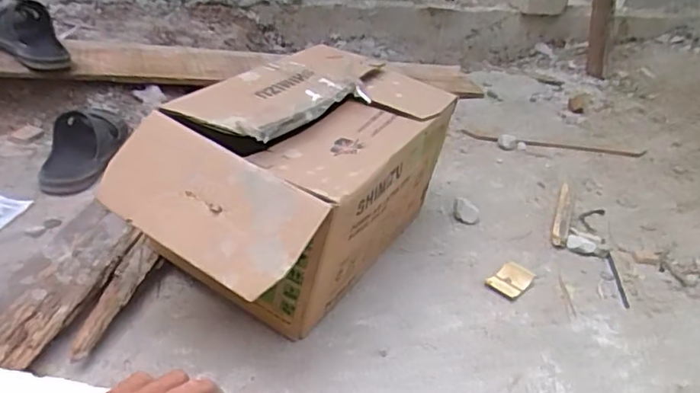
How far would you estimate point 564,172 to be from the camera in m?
1.306

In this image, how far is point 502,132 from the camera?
1.442 metres

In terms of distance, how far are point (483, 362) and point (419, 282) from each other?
0.567ft

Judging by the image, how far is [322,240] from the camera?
2.282 feet

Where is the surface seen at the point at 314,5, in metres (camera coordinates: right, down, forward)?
(-0.108, -0.583, 1.799)

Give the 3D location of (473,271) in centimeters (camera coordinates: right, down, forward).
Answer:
(20.3, 12.3, 96.5)

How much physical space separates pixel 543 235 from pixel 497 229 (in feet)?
0.269

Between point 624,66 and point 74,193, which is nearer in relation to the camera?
point 74,193

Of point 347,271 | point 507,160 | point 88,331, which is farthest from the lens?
point 507,160

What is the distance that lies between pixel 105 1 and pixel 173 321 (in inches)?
44.73

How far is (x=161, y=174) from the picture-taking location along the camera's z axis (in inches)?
27.43

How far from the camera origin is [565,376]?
79.1cm

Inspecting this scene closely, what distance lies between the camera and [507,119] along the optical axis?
4.982 feet

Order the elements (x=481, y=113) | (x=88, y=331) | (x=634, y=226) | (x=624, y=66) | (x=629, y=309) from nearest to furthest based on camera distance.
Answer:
(x=88, y=331) → (x=629, y=309) → (x=634, y=226) → (x=481, y=113) → (x=624, y=66)

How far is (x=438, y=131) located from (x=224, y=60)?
653 millimetres

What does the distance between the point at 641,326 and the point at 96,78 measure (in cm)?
112.6

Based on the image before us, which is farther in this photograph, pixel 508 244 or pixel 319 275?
pixel 508 244

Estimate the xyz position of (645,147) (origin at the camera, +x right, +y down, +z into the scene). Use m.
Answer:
(0.743, -0.124, 1.483)

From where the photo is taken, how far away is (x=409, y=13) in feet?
6.287

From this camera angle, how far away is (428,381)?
2.499 ft

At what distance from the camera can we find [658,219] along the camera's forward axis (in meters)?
1.163

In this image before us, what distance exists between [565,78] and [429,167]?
111.5 cm
